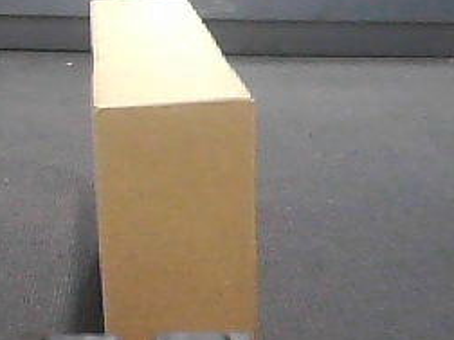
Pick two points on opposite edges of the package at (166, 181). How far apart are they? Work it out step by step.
Physical size ~ 5.5 cm
Edges: (97, 185), (257, 176)
Size in the image = sqrt((257 - 97)**2 + (185 - 176)**2) = 160 px
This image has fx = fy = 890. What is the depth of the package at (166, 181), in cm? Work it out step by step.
Depth = focal length * physical size / size in the image = 890 * 5.5 / 160 = 30.6 cm
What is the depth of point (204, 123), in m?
0.297
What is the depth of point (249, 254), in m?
0.313
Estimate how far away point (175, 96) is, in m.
0.300
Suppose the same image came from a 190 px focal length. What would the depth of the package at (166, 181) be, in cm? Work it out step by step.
Depth = focal length * physical size / size in the image = 190 * 5.5 / 160 = 6.5 cm
